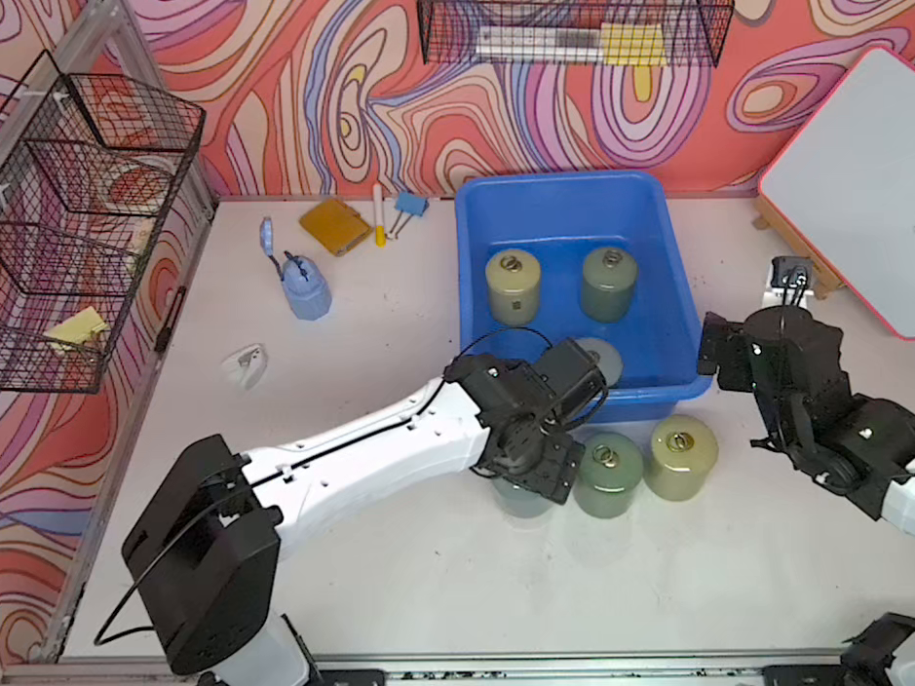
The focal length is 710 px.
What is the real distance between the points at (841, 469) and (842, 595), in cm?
39.2
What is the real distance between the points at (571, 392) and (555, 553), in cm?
30.4
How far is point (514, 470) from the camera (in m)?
0.682
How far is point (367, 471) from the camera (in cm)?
48.9
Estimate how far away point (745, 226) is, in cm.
119.7
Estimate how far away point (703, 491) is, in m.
0.903
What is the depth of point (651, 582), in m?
0.835
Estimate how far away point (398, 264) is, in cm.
117.3
